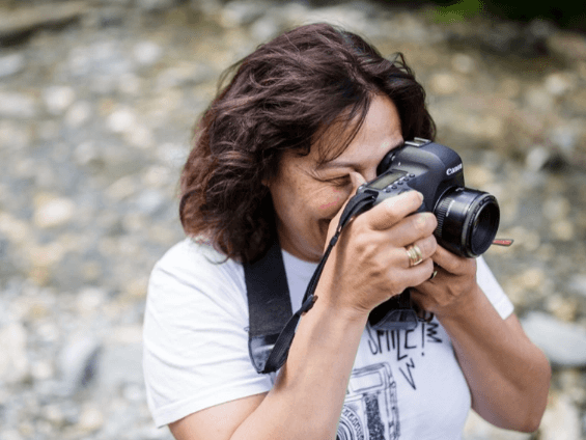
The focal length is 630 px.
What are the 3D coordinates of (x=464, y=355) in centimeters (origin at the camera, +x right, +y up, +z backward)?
(33, -26, -121)

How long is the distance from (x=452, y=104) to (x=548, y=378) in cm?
224

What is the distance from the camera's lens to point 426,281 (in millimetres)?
1108

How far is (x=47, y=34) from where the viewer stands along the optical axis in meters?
4.24

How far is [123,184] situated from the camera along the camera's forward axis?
9.76 ft

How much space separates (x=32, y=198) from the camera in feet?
9.62

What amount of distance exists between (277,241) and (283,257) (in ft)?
0.11

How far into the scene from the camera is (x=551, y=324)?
2.17 m

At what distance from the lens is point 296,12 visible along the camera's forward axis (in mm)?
4192

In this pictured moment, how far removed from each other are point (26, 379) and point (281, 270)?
1308 millimetres

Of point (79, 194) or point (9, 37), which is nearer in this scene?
point (79, 194)

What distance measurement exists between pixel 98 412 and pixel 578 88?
2817 millimetres

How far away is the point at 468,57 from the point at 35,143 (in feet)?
7.96

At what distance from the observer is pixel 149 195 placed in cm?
289

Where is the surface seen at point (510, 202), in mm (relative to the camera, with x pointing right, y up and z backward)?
(948, 74, -2727)

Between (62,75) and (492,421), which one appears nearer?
(492,421)

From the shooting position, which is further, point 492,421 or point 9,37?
point 9,37

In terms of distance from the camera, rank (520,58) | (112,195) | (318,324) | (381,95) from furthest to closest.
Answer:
(520,58) > (112,195) > (381,95) > (318,324)

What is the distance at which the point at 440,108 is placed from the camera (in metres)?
3.26

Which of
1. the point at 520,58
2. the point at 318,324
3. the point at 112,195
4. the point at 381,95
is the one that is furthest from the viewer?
the point at 520,58

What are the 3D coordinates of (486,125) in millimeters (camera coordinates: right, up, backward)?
(967, 473, -3125)

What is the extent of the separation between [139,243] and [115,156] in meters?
0.67

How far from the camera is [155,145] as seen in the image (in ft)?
10.5
